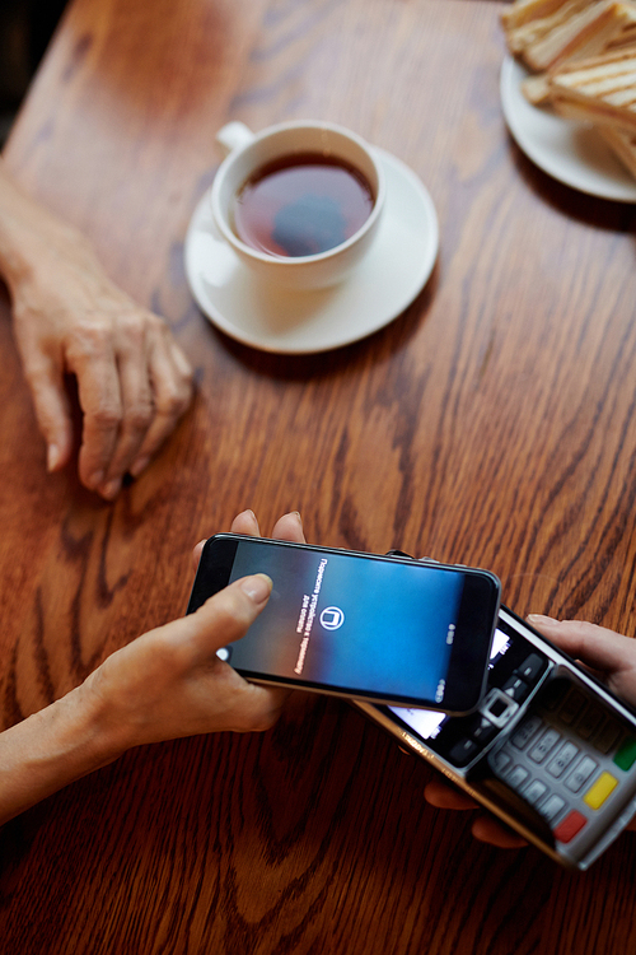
Based on this photo, what's the distance between the smartphone seen at (359, 623) and pixel (492, 326)? In metres, please. Looks like 0.194 m.
From where the camera stands, is the smartphone seen at (359, 623) or the black tea in cup closer? The smartphone is closest.
Distance of pixel (492, 326) from the lens? In metres, please. 0.434 m.
Estimate depth: the white teacup. In metres, please. The camera is 0.426 m from the white teacup.
What is the depth value of pixel (300, 462)? In metres, please. That's 0.421 m.
For this image, determine the depth of pixel (464, 75). In metres, please. Close to 0.478 m.
